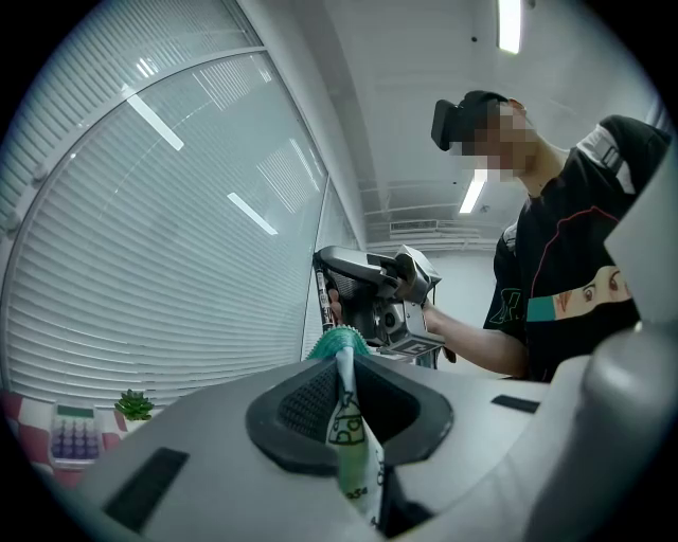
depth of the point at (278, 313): 0.694 m
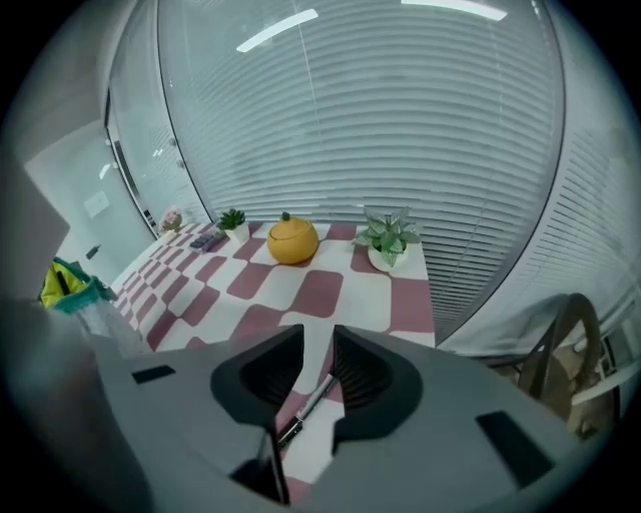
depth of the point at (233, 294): 0.241 m
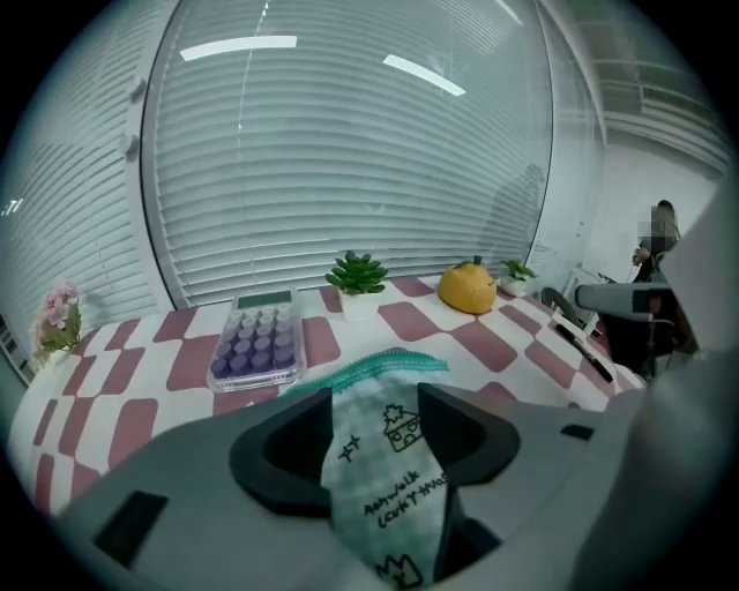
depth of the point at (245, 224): 0.224 m
